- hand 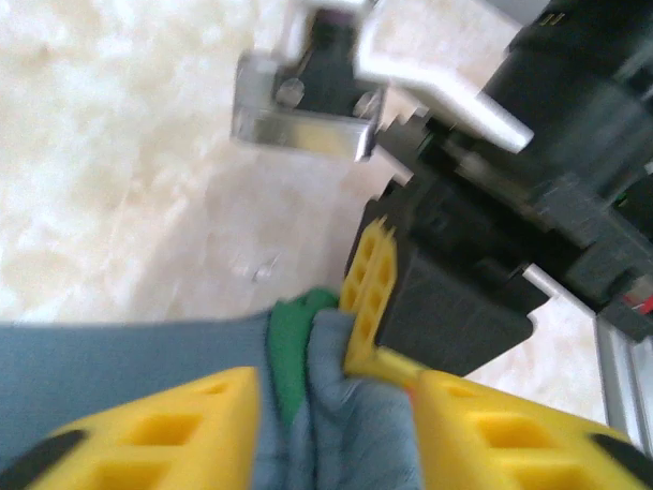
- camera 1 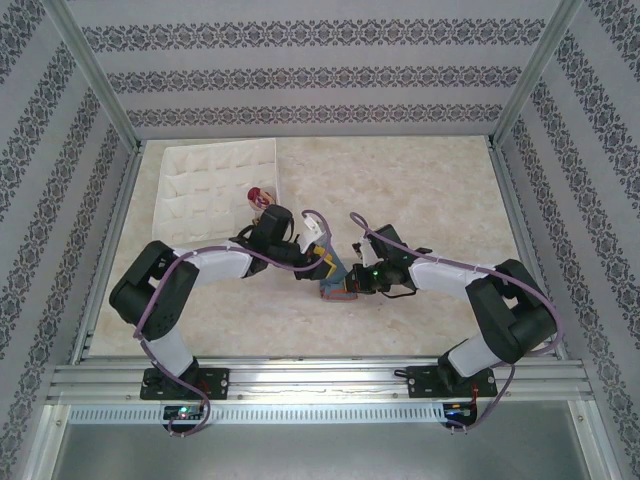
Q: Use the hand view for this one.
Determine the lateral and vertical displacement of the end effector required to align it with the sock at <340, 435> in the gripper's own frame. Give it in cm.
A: Right: 0.2 cm / down: 5.8 cm.
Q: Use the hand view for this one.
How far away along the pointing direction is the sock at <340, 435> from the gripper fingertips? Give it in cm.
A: Approximately 3.5 cm.
